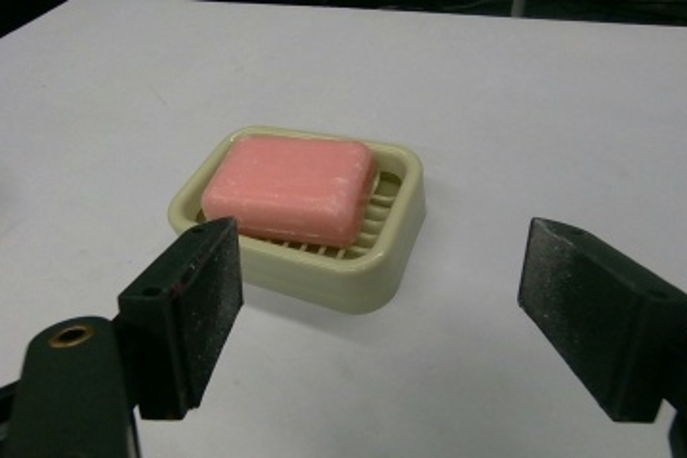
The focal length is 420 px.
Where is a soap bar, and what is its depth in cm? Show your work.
Pixel: (289, 184)
Edges: (212, 178), (368, 196)
Size in pixels = √((368 - 212)² + (196 - 178)²) = 157 px
Real size ≈ 7.6 cm
Distance from the camera = focal length · real size / size in pixels = 420 · 7.6 / 157 = 20.3 cm
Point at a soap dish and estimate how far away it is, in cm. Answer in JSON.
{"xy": [346, 279], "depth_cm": 17.9}
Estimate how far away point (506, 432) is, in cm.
15.6
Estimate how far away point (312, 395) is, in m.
0.18
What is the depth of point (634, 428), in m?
0.15
